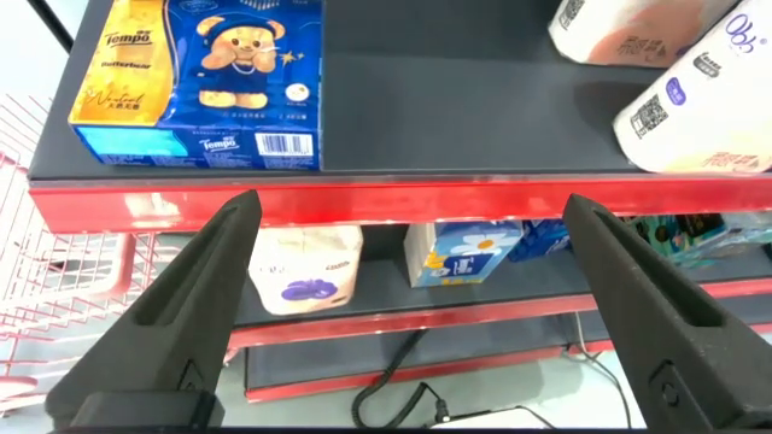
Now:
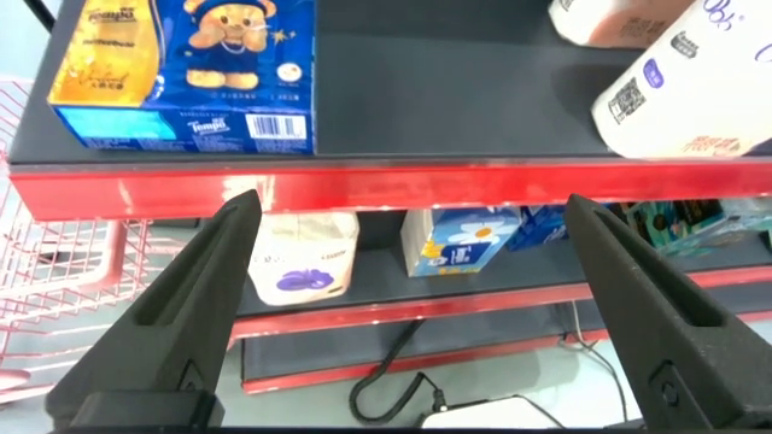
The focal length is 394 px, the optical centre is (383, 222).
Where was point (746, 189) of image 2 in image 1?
[745, 204]
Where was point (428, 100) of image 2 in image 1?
[431, 117]
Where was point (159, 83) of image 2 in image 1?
[173, 103]
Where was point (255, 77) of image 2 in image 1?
[264, 97]
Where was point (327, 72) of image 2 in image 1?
[333, 91]
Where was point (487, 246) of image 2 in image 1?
[490, 257]
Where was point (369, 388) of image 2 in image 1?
[372, 398]
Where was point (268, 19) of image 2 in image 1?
[277, 41]
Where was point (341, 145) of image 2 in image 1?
[347, 161]
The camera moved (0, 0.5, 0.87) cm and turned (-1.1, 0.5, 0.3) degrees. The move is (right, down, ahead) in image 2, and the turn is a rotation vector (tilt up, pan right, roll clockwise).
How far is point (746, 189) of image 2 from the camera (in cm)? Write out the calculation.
In image 1: (745, 204)
Lens distortion: small
Without the rotation = (745, 204) rotated by (1.1, -0.5, -0.3) degrees = (739, 195)
Shift in x = 739 - 746 = -7 px, too small to triangulate
Depth by eye ≈ 37.6 cm
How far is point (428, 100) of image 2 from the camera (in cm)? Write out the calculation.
In image 1: (431, 117)
Lens distortion: small
Without the rotation = (431, 117) rotated by (1.1, -0.5, -0.3) degrees = (427, 109)
Shift in y = 109 - 100 = 9 px, too small to triangulate
Depth by eye ≈ 34.5 cm
